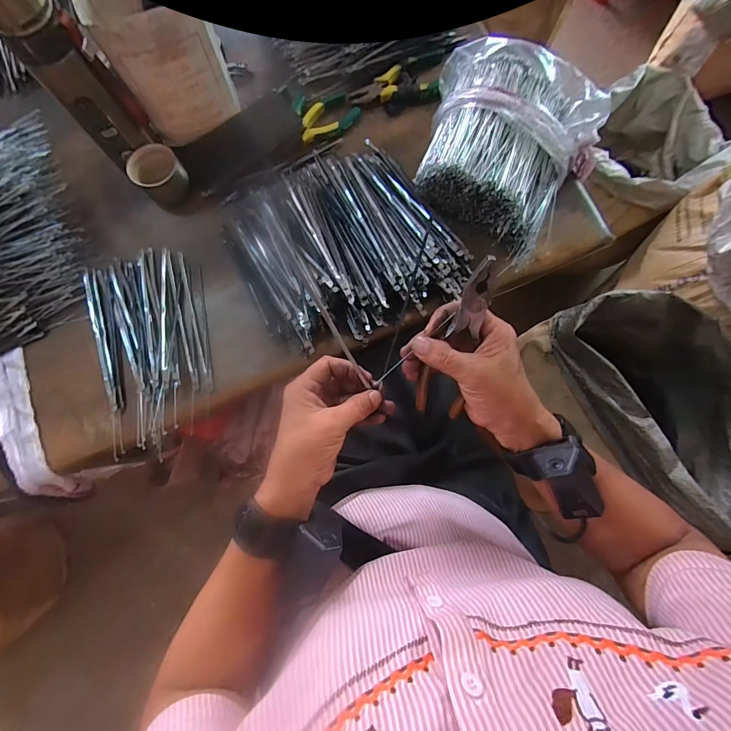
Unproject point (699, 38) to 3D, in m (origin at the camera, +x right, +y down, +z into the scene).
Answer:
(1.036, -1.014, 1.115)

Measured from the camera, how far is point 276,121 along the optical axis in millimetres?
514

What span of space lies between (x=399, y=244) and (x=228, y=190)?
26.5cm

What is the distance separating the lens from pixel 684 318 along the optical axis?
590 millimetres

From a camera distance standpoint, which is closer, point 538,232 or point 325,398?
point 325,398

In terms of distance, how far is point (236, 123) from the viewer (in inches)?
20.47

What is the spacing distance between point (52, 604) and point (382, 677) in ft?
4.113

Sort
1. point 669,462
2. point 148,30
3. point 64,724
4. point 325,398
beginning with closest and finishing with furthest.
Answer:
point 325,398 < point 148,30 < point 669,462 < point 64,724

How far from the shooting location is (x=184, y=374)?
44.9cm

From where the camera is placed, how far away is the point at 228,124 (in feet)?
1.708

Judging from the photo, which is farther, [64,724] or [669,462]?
[64,724]

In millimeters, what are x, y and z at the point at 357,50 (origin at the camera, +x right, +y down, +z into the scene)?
(-11, -445, 508)

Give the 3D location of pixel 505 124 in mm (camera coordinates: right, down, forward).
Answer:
(166, -285, 425)

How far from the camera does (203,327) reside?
1.544ft

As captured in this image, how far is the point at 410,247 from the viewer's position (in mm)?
431

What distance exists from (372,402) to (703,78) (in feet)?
5.642

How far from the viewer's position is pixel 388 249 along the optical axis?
1.403 feet

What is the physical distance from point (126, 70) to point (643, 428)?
2.547ft

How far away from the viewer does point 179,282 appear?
0.477 meters

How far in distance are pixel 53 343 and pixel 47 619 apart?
98.7 cm

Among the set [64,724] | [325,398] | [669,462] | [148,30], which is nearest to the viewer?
[325,398]

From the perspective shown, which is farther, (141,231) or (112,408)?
(141,231)

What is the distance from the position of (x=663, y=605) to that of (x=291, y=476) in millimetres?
289
